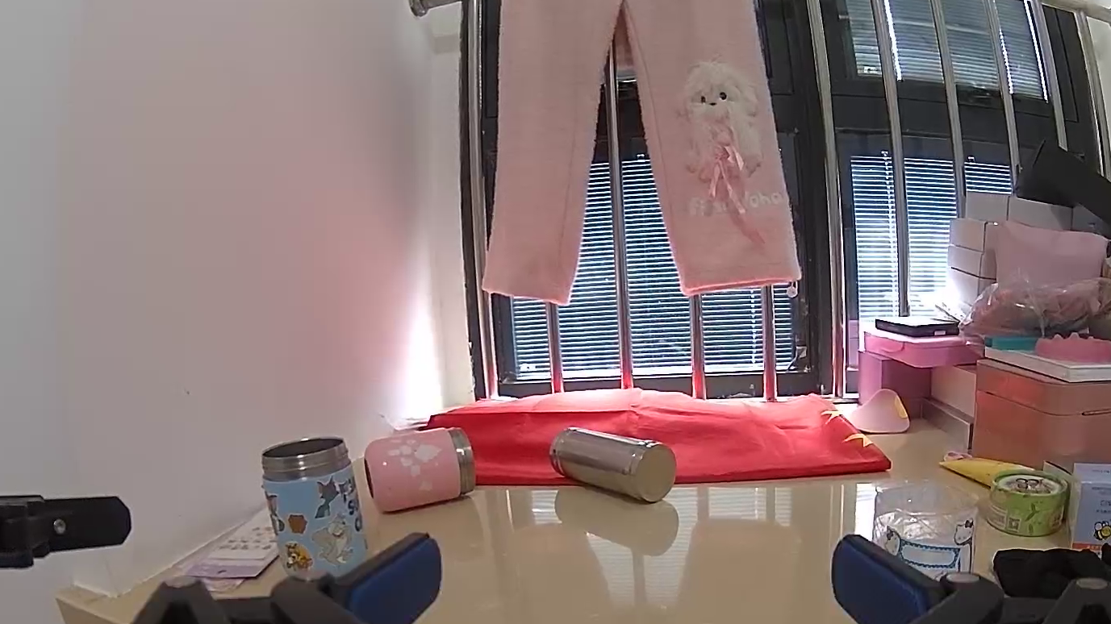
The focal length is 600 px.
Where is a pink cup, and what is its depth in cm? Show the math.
Location: (419, 467)
Endpoints: (412, 430), (429, 505)
Apparent span = sqrt((429 - 412)**2 + (505 - 430)**2) = 77 px
Physical span ~ 8.5 cm
Distance from the camera = focal length * physical span / apparent span = 600 * 8.5 / 77 = 66.2 cm
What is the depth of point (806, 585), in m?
0.431
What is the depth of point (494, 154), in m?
1.072
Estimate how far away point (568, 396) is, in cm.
102.9
